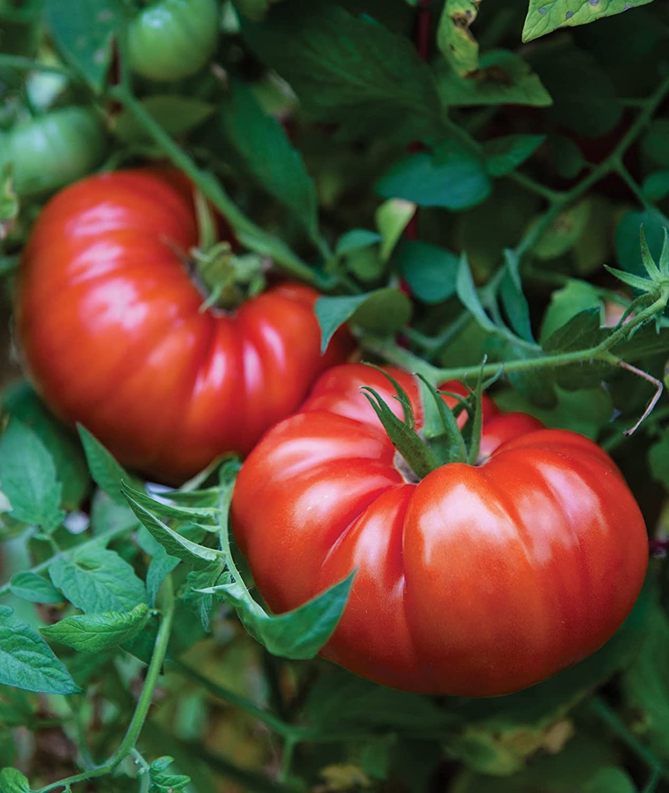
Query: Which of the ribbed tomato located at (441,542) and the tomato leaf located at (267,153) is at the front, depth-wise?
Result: the ribbed tomato
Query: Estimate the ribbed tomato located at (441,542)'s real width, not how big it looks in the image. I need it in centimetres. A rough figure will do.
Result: about 11 cm
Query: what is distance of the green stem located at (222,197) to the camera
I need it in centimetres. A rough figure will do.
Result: about 41 cm
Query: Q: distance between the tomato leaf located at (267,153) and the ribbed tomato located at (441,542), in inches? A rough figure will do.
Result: about 6 in
